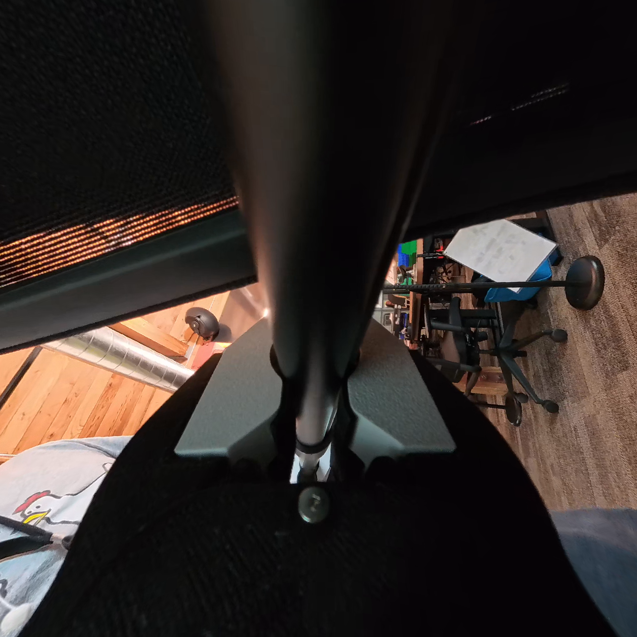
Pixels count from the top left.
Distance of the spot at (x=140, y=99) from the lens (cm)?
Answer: 9.0 cm
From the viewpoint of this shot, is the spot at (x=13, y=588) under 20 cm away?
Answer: no
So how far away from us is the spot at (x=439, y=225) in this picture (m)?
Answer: 0.080 m
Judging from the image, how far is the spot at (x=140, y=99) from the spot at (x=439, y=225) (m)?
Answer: 0.107 m
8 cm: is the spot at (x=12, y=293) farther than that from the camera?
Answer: yes
